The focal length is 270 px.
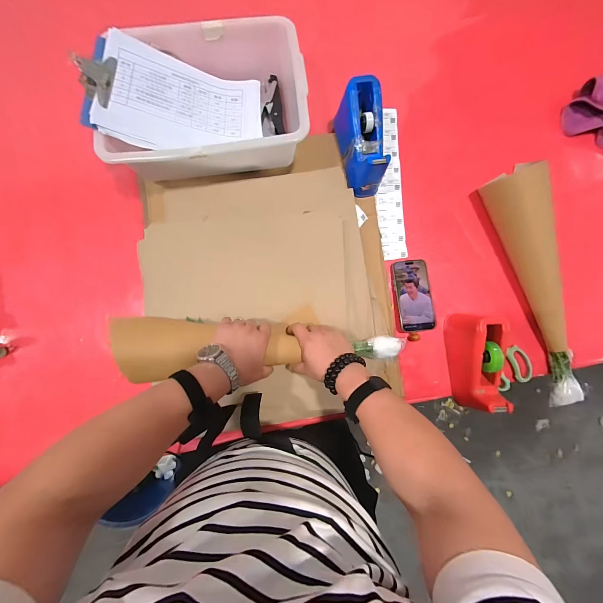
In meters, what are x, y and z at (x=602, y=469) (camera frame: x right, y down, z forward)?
(1.599, 0.896, 1.461)

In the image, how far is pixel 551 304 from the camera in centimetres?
60.0

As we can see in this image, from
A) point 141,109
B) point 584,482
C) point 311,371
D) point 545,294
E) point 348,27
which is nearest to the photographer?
point 311,371

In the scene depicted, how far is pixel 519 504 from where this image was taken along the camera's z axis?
1349mm

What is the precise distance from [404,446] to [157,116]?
0.721 m

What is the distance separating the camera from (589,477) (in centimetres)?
145.3

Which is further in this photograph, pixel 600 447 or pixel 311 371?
pixel 600 447

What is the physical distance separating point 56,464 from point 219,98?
0.699m

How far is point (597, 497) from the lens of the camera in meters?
1.439

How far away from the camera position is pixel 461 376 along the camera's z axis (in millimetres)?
590

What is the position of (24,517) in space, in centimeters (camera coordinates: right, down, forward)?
(-23.2, 18.1, 23.0)

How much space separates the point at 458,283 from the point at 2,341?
1048 mm

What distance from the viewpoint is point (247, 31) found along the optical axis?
0.584m

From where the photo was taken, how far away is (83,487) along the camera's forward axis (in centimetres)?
26.4

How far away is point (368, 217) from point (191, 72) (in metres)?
0.497

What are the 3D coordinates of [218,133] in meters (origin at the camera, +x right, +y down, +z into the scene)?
(-0.179, -0.362, 0.590)

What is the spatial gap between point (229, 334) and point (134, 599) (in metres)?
0.293

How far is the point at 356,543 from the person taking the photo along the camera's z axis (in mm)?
276

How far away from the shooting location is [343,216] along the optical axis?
603 mm

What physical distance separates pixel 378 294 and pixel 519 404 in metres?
1.420

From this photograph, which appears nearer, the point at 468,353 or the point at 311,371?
the point at 311,371

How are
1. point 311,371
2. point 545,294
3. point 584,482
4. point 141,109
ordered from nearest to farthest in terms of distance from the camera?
1. point 311,371
2. point 141,109
3. point 545,294
4. point 584,482

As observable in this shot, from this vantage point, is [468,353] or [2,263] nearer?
[468,353]
